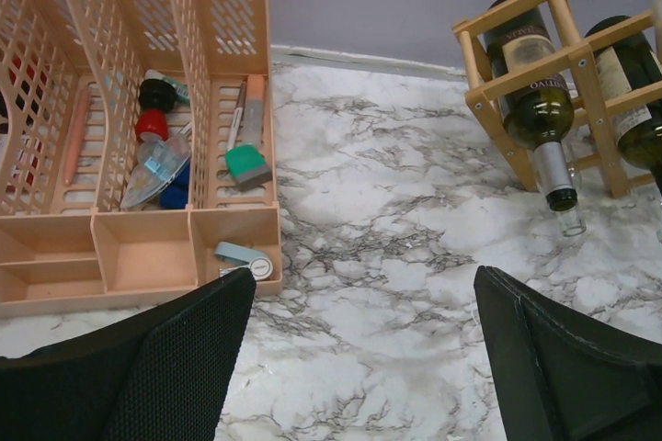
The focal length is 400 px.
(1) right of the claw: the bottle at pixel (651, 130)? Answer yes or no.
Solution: yes
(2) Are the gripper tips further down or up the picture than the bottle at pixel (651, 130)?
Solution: down
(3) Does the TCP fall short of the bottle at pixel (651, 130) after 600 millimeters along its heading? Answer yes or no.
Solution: no
